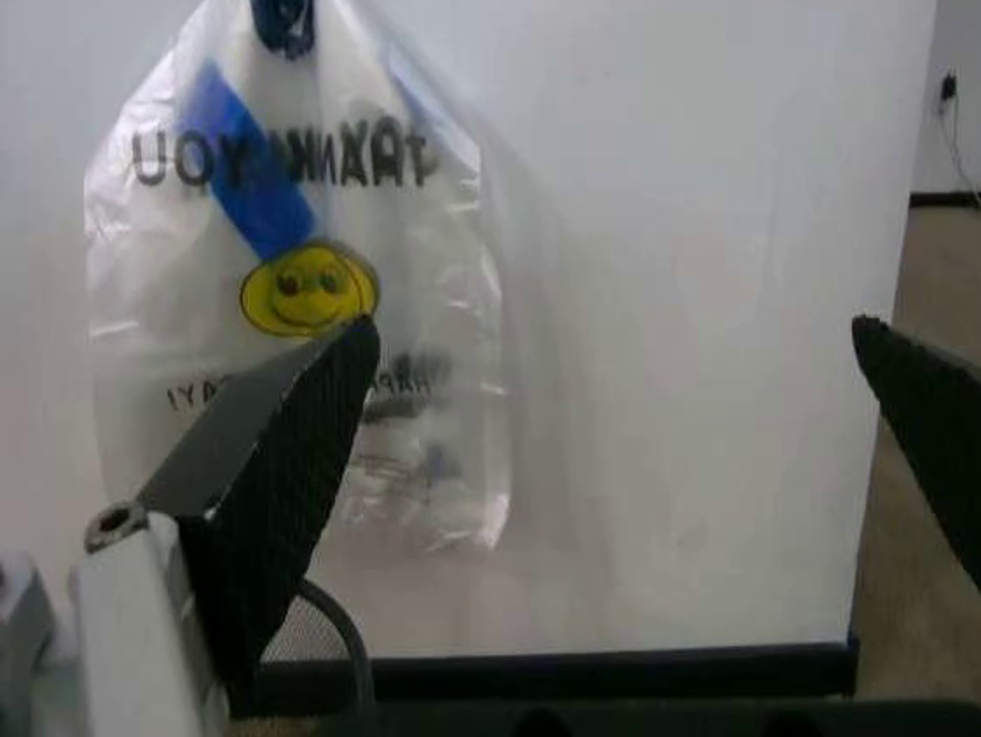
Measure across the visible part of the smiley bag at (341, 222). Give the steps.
Real span ≈ 28.7 cm
Edges: (86, 232), (480, 218)
Apparent span = sqrt((480 - 86)^2 + (232 - 218)^2) = 394 px
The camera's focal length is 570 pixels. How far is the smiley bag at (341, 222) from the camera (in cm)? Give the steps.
Distance = focal length * real span / apparent span = 570 * 28.7 / 394 = 41.5 cm
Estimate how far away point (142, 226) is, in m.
0.418
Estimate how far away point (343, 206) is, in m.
0.449
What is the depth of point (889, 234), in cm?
48.4
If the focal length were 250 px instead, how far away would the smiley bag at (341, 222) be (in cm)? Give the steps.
Distance = focal length * real span / apparent span = 250 * 28.7 / 394 = 18.2 cm
